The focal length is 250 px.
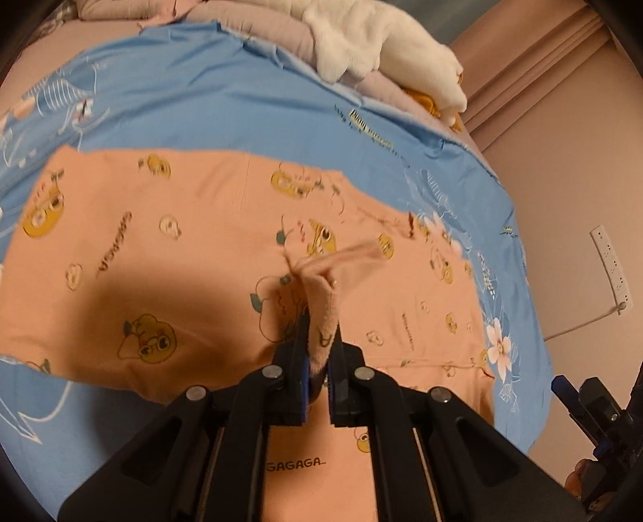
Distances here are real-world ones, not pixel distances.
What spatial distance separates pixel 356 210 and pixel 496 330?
0.303m

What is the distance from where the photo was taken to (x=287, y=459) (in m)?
0.098

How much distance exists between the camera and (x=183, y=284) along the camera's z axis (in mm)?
96

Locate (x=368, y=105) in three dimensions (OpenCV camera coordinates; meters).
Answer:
(0.087, -0.299, 0.395)

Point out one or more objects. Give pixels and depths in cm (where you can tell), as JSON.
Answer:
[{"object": "blue floral bedsheet", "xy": [225, 100], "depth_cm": 19.3}, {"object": "orange garment", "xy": [160, 256]}]

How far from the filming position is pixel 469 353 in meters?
0.230

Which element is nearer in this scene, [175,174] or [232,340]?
[232,340]

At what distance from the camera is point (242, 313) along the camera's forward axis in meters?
0.112

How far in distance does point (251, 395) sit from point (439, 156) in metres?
0.600

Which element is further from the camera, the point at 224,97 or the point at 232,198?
the point at 224,97

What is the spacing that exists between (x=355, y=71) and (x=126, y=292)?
19.01 inches

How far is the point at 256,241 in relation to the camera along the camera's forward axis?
0.475 feet

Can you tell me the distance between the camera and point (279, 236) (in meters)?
0.163

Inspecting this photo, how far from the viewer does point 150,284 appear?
0.085 m

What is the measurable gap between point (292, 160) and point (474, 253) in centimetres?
34.8

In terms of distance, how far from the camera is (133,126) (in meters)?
0.127

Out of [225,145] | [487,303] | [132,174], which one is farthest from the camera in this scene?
[487,303]

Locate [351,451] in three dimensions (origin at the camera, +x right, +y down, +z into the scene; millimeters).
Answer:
(18, 115, 117)
